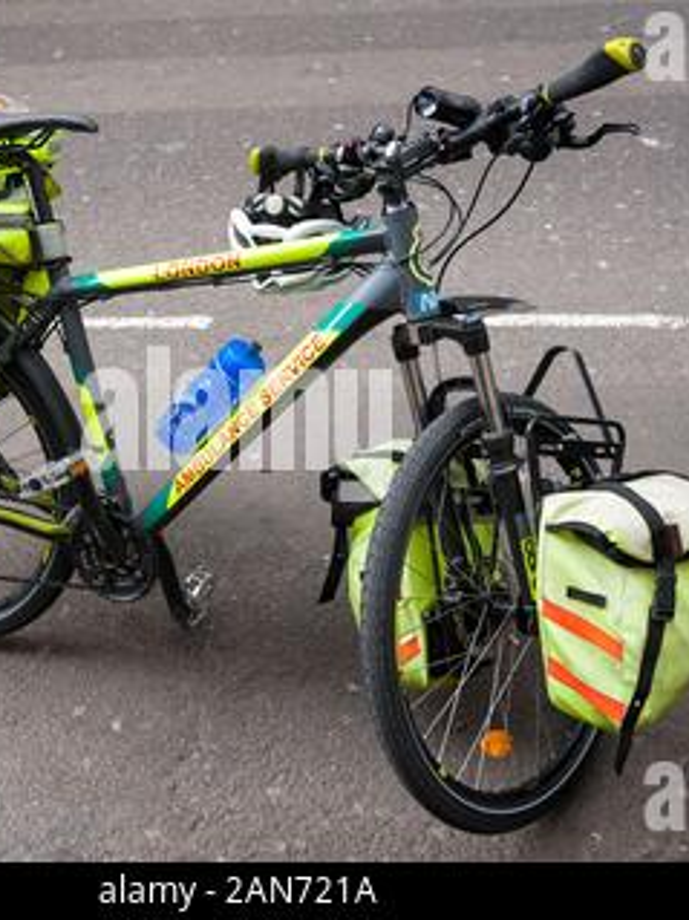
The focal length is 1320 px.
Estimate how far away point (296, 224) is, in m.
2.98
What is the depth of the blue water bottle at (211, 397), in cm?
322.5
